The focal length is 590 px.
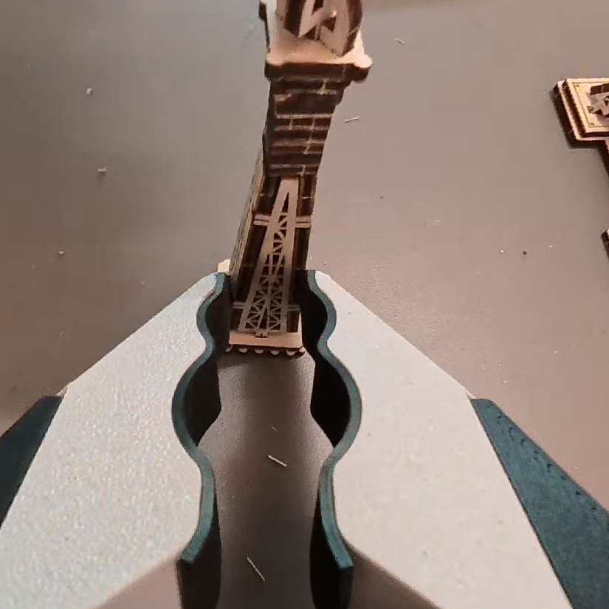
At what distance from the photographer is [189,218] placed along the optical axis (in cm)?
17.8

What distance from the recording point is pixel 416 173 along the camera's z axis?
19.9 centimetres

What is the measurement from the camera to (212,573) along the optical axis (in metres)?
0.076

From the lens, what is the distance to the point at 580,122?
21.1 centimetres

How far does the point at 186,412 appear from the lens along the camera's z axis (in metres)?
0.095

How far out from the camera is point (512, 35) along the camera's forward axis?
0.233 m
